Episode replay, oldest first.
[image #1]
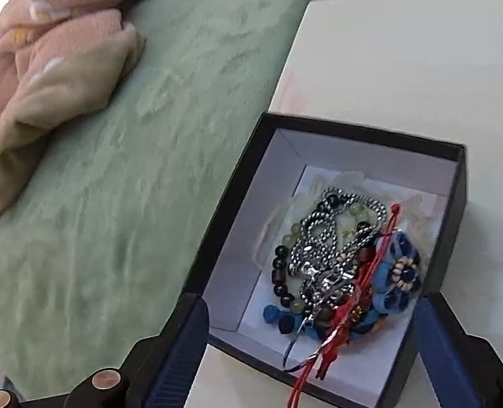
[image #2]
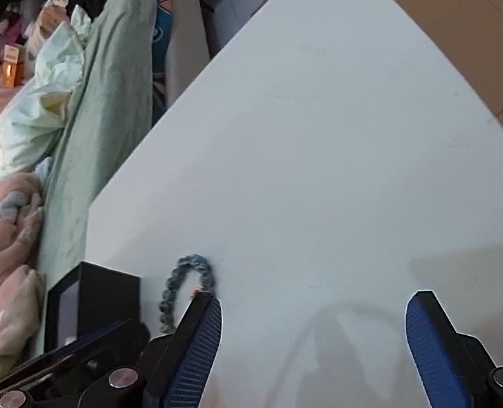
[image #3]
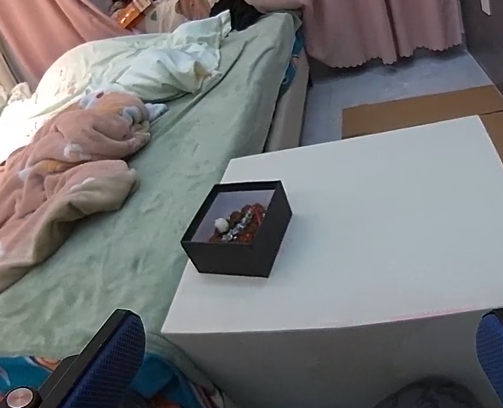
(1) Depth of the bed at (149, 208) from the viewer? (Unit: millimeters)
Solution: 693
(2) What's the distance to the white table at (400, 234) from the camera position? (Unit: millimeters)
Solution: 441
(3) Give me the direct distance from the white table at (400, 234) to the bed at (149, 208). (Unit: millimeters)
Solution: 437
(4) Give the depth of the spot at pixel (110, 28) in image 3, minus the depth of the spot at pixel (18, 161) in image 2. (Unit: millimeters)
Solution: 1068
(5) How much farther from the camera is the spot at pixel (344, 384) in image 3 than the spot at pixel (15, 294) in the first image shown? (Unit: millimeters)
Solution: 77
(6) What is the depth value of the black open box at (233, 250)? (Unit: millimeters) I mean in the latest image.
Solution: 458
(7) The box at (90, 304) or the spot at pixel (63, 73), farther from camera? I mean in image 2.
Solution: spot at pixel (63, 73)
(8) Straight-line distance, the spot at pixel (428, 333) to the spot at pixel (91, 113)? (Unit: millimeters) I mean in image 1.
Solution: 411
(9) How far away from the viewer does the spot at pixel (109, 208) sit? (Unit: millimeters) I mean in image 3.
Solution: 712
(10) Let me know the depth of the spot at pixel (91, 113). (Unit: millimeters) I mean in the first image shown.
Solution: 409
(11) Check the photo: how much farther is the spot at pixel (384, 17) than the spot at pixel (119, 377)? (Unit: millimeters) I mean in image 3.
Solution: 1514
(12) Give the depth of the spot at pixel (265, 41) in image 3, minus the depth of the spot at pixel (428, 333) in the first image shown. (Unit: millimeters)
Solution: 1205
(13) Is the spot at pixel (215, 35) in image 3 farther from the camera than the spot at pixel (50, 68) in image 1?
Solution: yes
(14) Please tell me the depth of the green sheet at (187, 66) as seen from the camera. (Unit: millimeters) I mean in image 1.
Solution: 350
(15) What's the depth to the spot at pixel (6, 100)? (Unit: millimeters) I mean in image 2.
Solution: 1709
